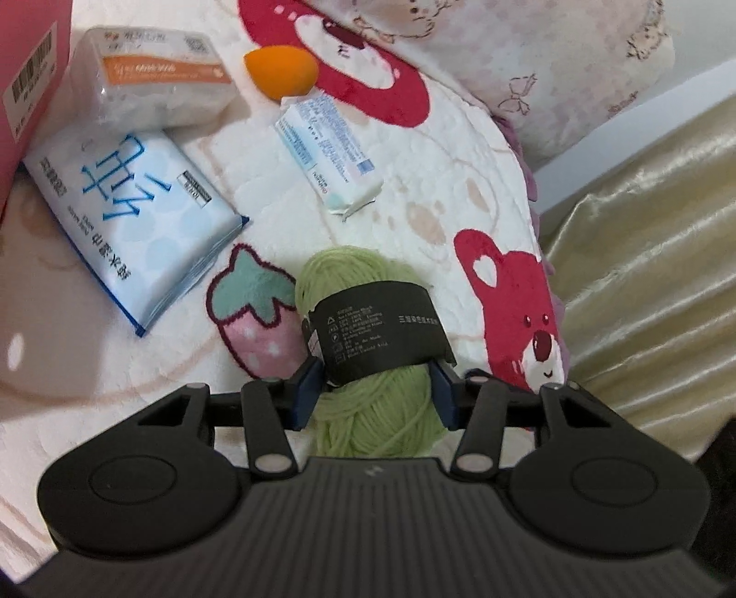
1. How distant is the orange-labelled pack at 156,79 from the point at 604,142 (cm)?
91.3 centimeters.
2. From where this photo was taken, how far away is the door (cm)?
Door not visible.
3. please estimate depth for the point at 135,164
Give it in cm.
13.6 centimeters.
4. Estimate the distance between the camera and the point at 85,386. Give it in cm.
11.2 centimeters.
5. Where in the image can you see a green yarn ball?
375,404
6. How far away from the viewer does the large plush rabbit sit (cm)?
Can't see any large plush rabbit.
